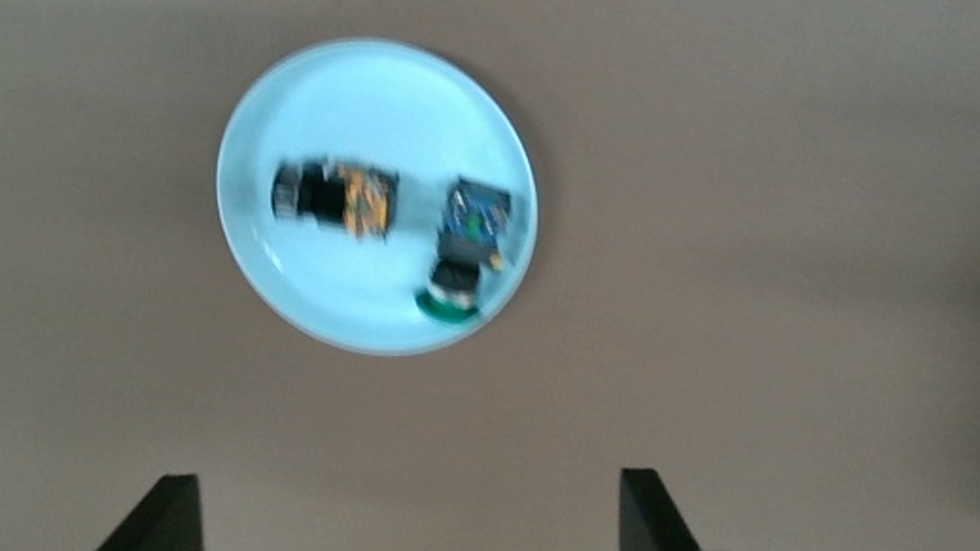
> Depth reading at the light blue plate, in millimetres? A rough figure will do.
409
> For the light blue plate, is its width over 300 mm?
no
